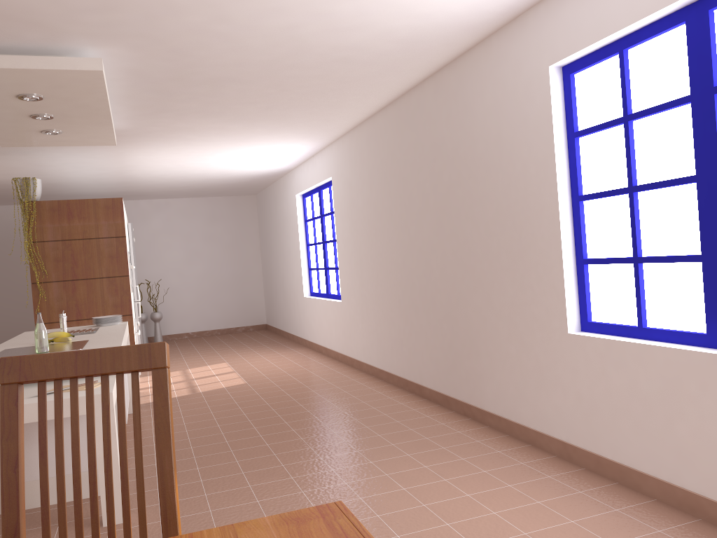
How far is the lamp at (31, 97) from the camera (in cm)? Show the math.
Edges: (17, 98), (43, 97)
Actual size ≈ 16.0 cm
Size in pixels = √((43 - 17)² + (98 - 97)²) = 26 px
Focal length ≈ 620 px
Depth = focal length · actual size / size in pixels = 620 · 16.0 / 26 = 381.5 cm
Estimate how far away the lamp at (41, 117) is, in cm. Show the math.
Edges: (30, 117), (53, 116)
Actual size ≈ 16.1 cm
Size in pixels = √((53 - 30)² + (117 - 116)²) = 23 px
Depth = focal length · actual size / size in pixels = 620 · 16.1 / 23 = 434.0 cm
